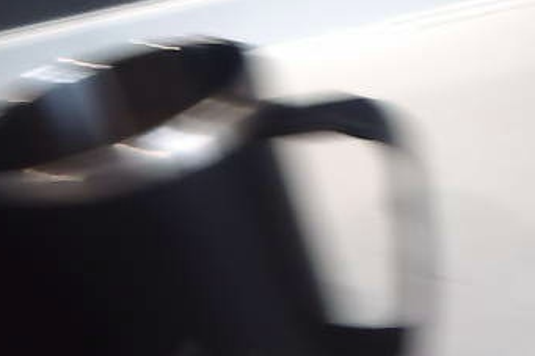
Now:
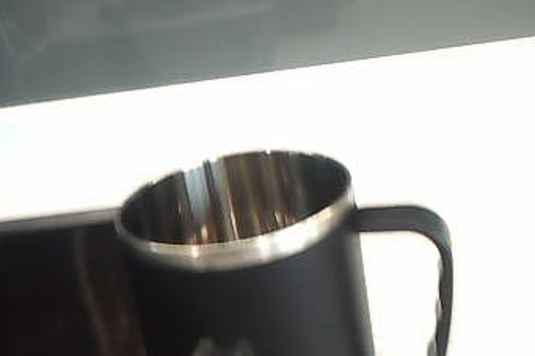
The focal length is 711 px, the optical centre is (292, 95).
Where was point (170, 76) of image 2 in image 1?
out of view
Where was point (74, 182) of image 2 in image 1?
hidden
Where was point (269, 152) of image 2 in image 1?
[165, 45]
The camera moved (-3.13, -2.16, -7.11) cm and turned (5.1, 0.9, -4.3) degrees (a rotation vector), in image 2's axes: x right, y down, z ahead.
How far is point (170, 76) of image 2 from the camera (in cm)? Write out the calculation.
Same point in image 1: out of view, so can't triangulate
Depth ~ 62.6 cm
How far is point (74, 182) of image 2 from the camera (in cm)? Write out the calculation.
Same point in image 1: hidden, so can't triangulate
Depth ~ 58.4 cm
